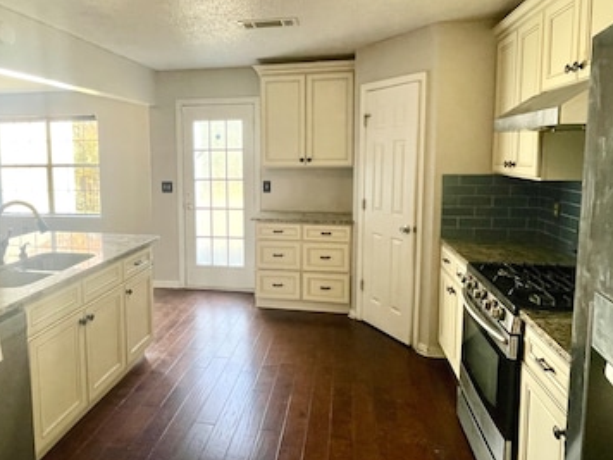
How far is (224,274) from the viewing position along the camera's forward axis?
4.73 metres

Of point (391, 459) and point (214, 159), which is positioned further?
point (214, 159)

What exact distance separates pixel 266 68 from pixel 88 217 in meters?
3.11

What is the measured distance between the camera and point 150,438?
2248mm

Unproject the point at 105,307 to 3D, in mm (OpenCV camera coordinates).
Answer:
(-1212, 453, 2443)

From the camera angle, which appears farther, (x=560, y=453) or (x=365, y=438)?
(x=365, y=438)

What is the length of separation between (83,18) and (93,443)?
250 cm

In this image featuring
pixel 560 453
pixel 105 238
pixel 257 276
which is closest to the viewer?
pixel 560 453

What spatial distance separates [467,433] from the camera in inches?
94.8

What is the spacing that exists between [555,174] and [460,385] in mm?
1215

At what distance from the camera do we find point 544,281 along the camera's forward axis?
7.09 ft

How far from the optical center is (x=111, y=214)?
16.2ft

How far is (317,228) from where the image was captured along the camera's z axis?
3.99 metres

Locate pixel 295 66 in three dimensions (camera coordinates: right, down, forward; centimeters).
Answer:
(-13, -155, 388)

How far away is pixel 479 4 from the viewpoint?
2.62 metres

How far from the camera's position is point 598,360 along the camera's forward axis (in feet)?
3.70

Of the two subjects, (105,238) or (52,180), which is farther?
(52,180)

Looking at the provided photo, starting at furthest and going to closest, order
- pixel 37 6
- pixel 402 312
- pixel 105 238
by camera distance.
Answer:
pixel 402 312, pixel 105 238, pixel 37 6

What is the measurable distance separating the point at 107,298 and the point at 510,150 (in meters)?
2.59

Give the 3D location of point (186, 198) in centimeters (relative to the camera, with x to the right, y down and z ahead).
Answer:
(-137, -36, 459)

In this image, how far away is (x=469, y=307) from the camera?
2342mm

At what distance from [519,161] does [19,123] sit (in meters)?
5.96

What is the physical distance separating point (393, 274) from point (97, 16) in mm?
2838
